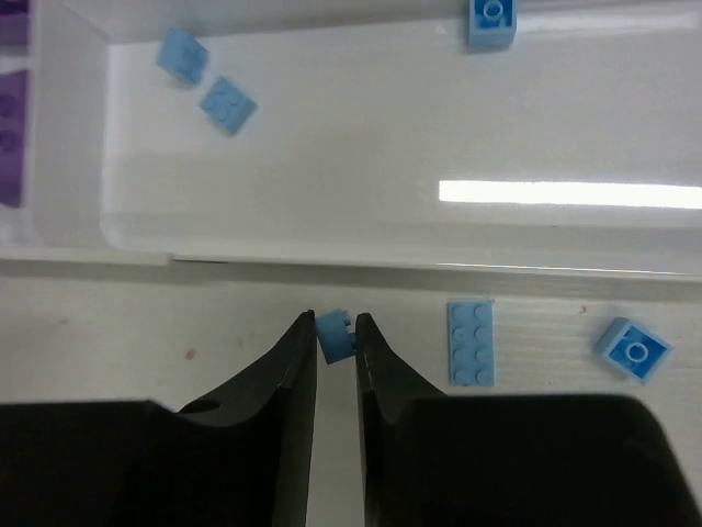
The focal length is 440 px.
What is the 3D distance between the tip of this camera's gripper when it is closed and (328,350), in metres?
0.015

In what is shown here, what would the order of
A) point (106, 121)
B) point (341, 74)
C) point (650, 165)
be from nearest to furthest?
point (650, 165) < point (341, 74) < point (106, 121)

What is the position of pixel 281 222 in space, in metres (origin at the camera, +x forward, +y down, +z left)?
(0.178, -0.018, 0.029)

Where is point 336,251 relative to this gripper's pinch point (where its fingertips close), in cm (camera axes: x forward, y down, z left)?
(2.4, -2.5, 0.2)

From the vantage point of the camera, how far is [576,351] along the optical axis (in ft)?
0.510

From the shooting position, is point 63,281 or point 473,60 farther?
point 63,281

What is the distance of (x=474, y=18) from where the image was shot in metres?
0.153

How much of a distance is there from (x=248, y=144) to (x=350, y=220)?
0.055 metres

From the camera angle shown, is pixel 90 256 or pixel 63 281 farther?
pixel 63 281

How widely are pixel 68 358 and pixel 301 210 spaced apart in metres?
0.136

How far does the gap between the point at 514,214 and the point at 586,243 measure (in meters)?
0.026

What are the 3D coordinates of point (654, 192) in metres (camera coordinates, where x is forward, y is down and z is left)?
(0.149, -0.026, -0.104)

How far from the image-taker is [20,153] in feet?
0.602

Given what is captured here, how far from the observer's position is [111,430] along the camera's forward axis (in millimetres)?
33

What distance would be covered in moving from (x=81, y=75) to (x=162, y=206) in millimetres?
64

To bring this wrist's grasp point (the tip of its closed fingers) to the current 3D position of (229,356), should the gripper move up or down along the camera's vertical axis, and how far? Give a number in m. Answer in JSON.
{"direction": "down", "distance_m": 0.019}

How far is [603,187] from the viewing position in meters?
0.152

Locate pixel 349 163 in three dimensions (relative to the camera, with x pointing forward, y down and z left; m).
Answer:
(0.172, -0.041, 0.001)

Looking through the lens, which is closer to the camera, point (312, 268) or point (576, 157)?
point (576, 157)

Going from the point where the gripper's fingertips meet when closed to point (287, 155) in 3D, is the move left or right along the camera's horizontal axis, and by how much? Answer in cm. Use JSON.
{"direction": "left", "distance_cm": 2.1}

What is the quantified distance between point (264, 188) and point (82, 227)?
0.267 feet

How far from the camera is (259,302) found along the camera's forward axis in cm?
18.3

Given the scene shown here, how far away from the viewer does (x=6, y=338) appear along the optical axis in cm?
21.3

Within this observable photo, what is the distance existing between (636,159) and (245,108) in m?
0.147

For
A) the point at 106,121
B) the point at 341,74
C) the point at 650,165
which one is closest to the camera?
the point at 650,165

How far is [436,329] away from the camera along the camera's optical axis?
6.56 inches

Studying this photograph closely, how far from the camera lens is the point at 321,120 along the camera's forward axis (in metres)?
0.174
